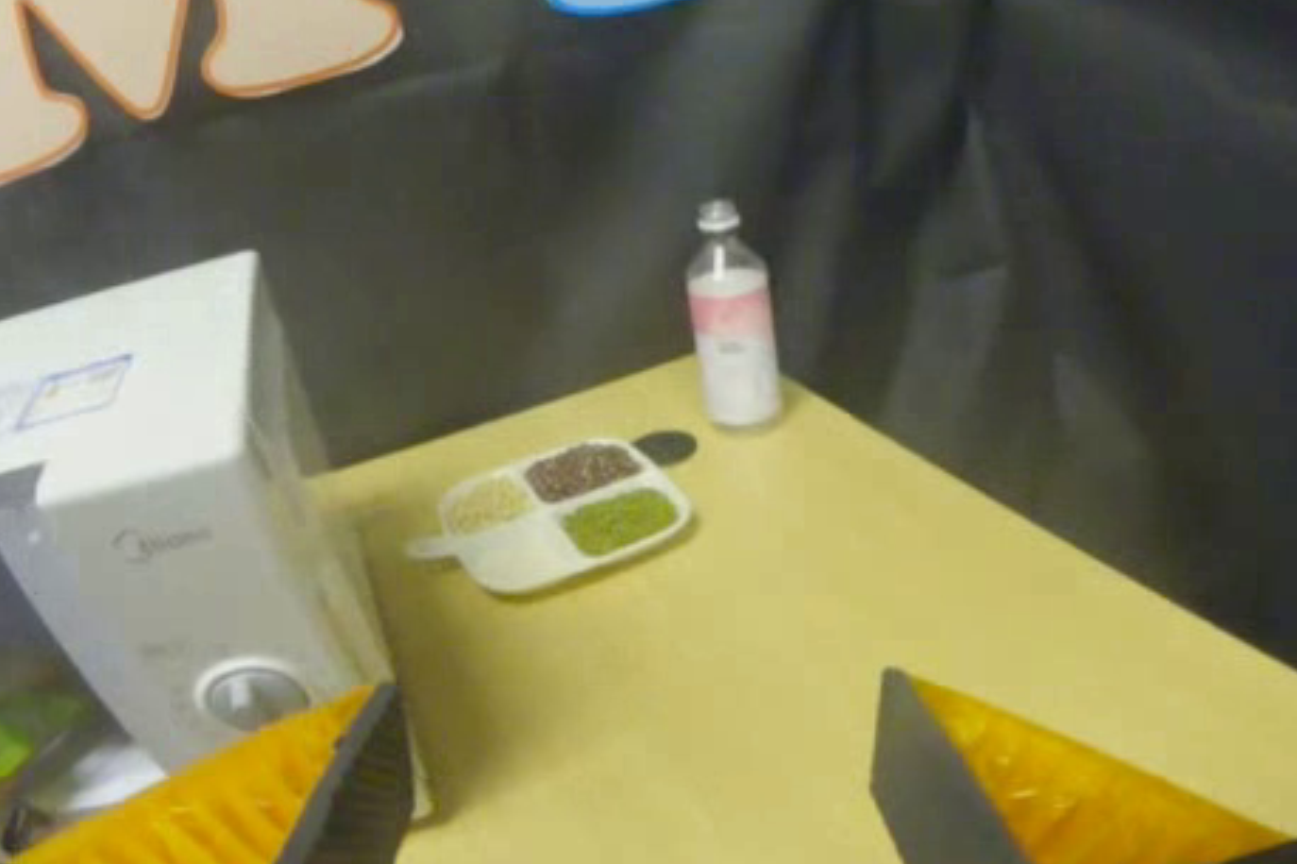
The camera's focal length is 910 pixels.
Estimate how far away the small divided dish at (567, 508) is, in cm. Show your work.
Real size ~ 17.7 cm
Edge pixels: (427, 560), (665, 478)
Apparent size = sqrt((665 - 427)**2 + (560 - 478)**2) = 252 px
Distance = focal length * real size / apparent size = 910 * 17.7 / 252 = 63.9 cm
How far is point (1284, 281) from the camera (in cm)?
67.1
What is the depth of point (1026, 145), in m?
0.861
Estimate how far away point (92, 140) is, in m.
0.571
